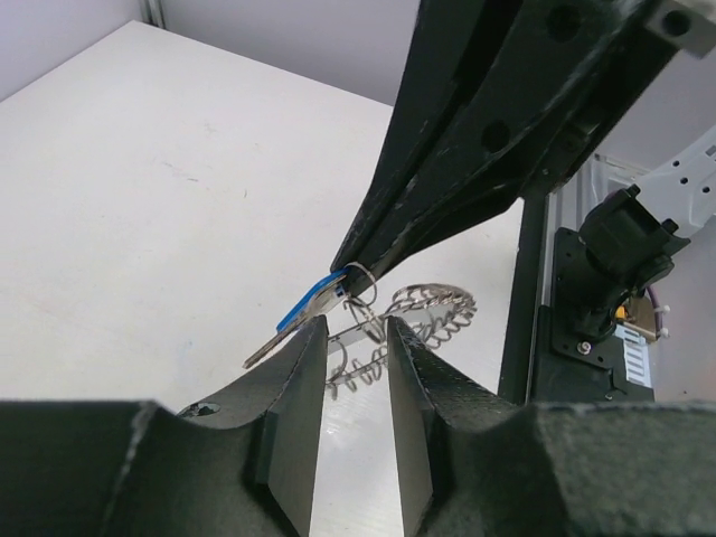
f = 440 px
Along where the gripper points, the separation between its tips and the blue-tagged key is two centimetres.
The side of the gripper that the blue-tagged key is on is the left.
